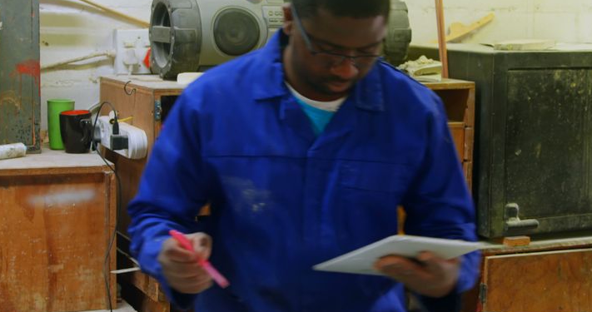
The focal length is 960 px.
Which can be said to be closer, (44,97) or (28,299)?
(28,299)

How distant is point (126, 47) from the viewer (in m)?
3.05

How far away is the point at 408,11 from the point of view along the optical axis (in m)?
3.41

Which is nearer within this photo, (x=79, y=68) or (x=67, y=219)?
(x=67, y=219)

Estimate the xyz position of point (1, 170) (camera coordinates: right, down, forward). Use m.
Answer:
(-0.75, 0.04, 2.47)

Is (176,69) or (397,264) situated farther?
(176,69)

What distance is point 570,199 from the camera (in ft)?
9.61

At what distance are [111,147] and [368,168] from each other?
119 cm

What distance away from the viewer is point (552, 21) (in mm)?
3612

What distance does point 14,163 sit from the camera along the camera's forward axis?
2.54 meters

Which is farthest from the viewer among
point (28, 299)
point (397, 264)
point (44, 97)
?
point (44, 97)

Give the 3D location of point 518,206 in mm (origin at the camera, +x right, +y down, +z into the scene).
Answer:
(672, 154, 2875)

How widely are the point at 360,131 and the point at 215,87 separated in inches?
10.3

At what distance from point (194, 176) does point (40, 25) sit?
1.54 m

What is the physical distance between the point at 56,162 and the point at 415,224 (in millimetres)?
1223

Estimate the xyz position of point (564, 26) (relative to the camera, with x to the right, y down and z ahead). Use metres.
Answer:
(1.03, -0.50, 3.63)

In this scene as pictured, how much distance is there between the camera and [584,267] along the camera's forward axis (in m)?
2.95

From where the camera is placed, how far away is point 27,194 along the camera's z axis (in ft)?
8.29

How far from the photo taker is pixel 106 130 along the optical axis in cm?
273

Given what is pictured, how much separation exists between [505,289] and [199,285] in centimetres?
158

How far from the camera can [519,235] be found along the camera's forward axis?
2899mm

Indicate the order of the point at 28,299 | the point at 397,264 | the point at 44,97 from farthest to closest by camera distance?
the point at 44,97
the point at 28,299
the point at 397,264

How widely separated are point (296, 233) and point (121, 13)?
5.47ft
